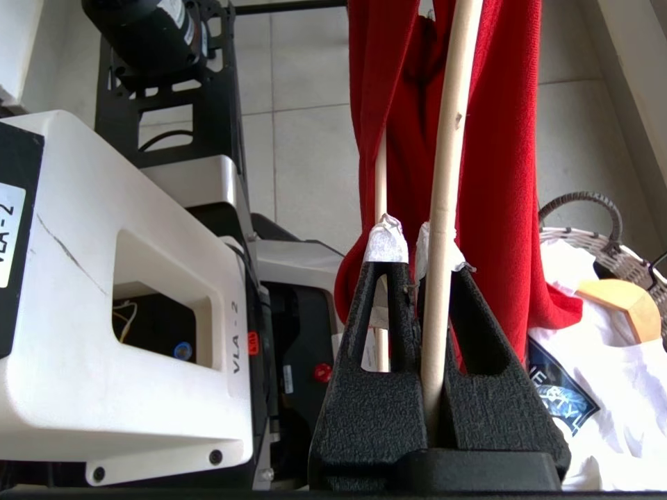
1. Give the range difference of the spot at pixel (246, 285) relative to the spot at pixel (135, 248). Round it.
Along the optical axis, the spot at pixel (246, 285) is offset behind the spot at pixel (135, 248) by 0.16 m.
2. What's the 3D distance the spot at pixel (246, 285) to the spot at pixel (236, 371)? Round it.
In the real scene, the spot at pixel (246, 285) and the spot at pixel (236, 371) are separated by 0.09 m, point to point.
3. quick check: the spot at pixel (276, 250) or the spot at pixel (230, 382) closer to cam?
Checking the spot at pixel (276, 250) against the spot at pixel (230, 382), the one with less depth is the spot at pixel (230, 382).
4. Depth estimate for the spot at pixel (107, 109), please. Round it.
Relative to the camera, the spot at pixel (107, 109) sits at a depth of 0.50 m.
